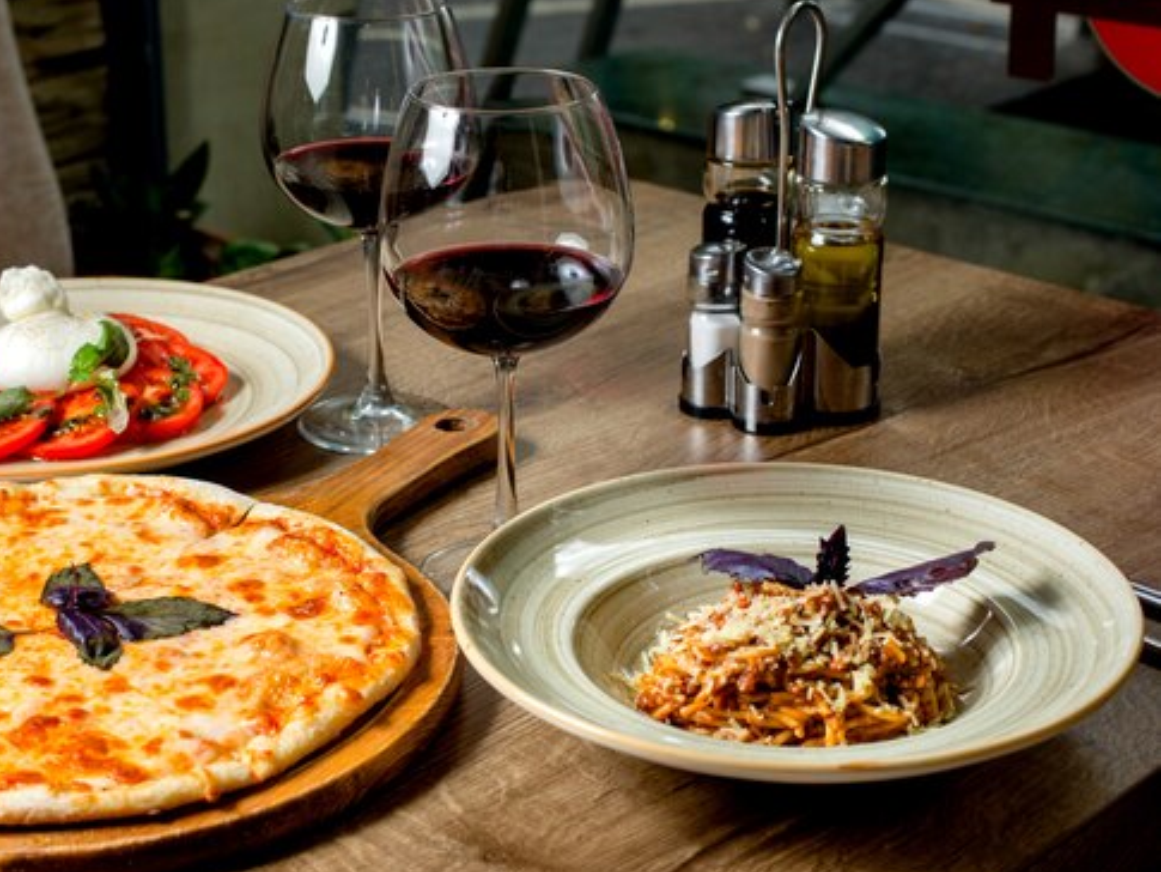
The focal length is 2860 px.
Input: How wide is the second wine glass seen at (506,226) from the gripper's point of view? No need to be exact.
Output: 0.1 metres
Input: How long is the white plate seen at (649,568) in actual size?
(1) 0.3 metres
(2) 0.4 metres
Output: (1) 0.3 metres
Input: How wide do my fingers need to spread to hold the metal condiment caddy? No need to be exact.
Output: 0.1 metres
Input: Which is bigger, the second wine glass seen at (506,226) or the pasta with sauce?
(1) the pasta with sauce
(2) the second wine glass
Output: (2) the second wine glass
Input: The pasta with sauce or the metal condiment caddy: which one is farther away from the camera?
(1) the metal condiment caddy
(2) the pasta with sauce
Output: (1) the metal condiment caddy
